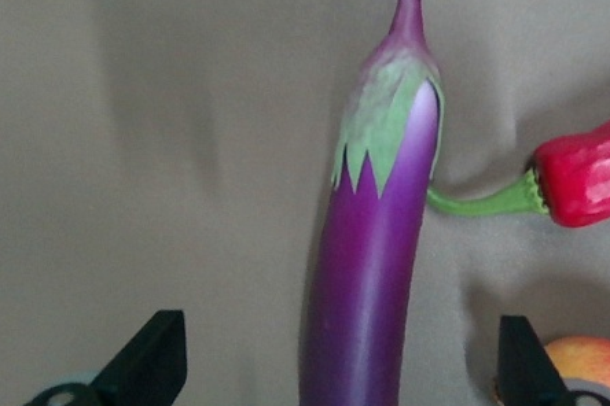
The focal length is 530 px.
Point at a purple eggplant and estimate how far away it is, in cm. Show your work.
Position in the image: (392, 122)
Endpoints: (326, 220), (418, 232)
Apparent size = sqrt((418 - 326)**2 + (232 - 220)**2) = 93 px
Actual size ~ 3.3 cm
Distance from the camera = focal length * actual size / apparent size = 530 * 3.3 / 93 = 18.8 cm
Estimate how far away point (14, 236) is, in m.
0.24
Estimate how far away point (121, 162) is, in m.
0.23
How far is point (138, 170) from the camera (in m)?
0.23
